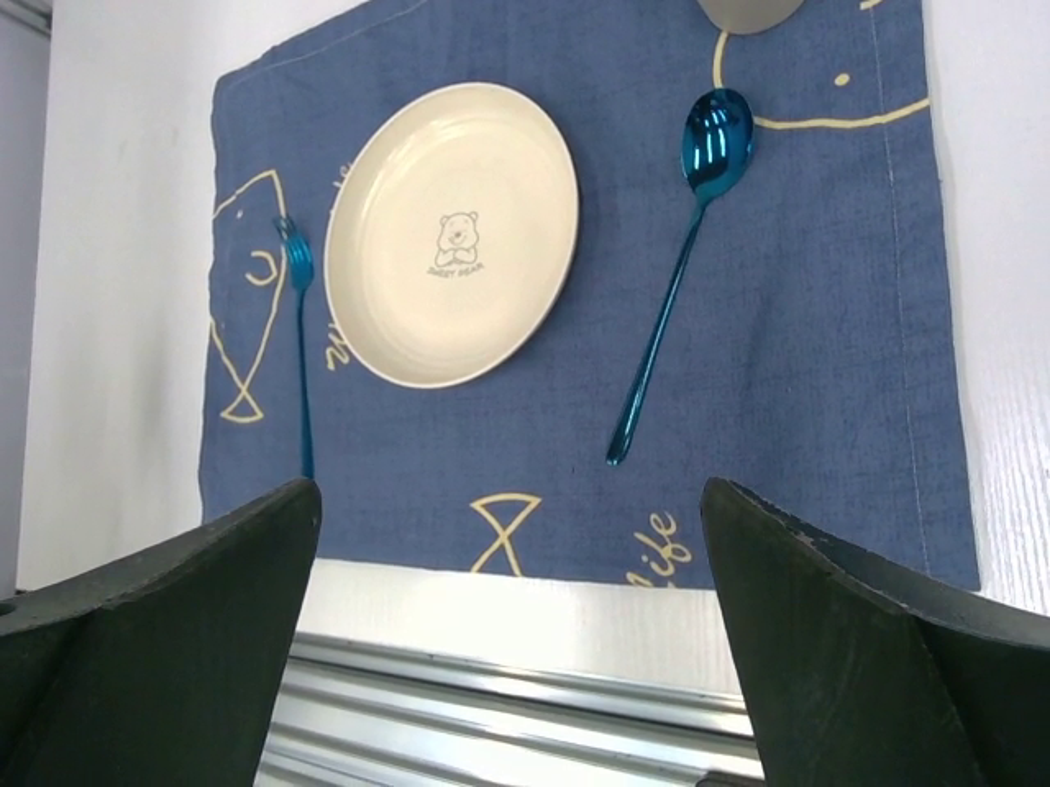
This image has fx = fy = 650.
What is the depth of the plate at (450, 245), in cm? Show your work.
True size: about 19.9 cm
Edge pixels: (402, 383), (501, 86)
Apparent size = sqrt((501 - 402)^2 + (383 - 86)^2) = 313 px
Distance from the camera = focal length * true size / apparent size = 650 * 19.9 / 313 = 41.3 cm
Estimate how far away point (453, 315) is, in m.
0.431
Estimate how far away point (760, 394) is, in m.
0.335
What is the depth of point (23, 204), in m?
0.778
